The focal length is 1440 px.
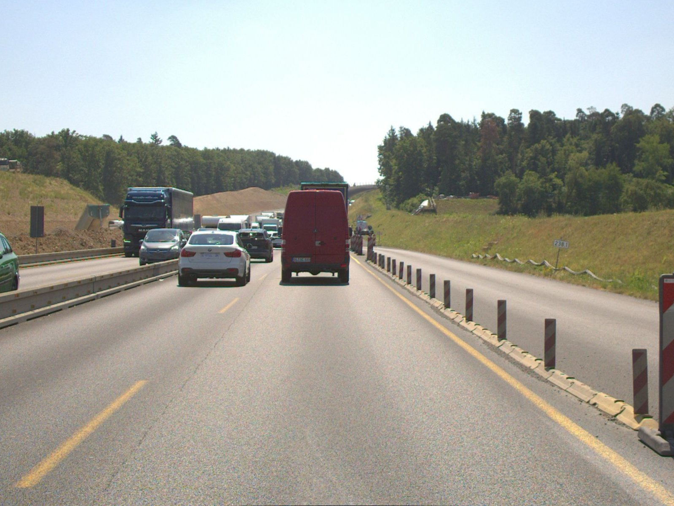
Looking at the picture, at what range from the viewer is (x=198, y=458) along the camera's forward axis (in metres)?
9.70

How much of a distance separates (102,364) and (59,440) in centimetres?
589

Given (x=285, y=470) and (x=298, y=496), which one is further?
(x=285, y=470)

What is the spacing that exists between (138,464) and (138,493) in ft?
3.15

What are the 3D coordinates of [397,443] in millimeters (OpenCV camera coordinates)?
(432, 1364, 10390)

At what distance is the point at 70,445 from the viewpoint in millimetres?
10230

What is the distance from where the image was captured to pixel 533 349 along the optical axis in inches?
735

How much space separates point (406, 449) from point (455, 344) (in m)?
9.38

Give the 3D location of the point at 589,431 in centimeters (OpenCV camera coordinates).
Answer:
(194, 136, 1109)

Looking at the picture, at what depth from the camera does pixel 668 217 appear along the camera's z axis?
58275 mm

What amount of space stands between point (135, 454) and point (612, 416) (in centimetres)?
426

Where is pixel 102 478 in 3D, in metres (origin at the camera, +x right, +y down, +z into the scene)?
(-1.44, 1.37, 8.87)

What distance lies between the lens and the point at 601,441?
10.6 metres

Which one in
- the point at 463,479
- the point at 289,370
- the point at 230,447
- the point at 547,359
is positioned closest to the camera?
the point at 463,479

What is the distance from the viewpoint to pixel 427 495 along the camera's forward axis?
27.8 ft

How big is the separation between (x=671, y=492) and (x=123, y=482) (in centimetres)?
328

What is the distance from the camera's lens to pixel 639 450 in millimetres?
10217

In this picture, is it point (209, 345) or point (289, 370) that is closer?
point (289, 370)

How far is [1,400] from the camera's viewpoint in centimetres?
1281

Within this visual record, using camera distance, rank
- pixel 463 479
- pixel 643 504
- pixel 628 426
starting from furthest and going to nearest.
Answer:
pixel 628 426, pixel 463 479, pixel 643 504

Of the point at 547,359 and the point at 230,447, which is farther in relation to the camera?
the point at 547,359

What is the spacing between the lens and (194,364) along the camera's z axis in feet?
53.4

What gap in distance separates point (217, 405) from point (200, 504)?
4571mm
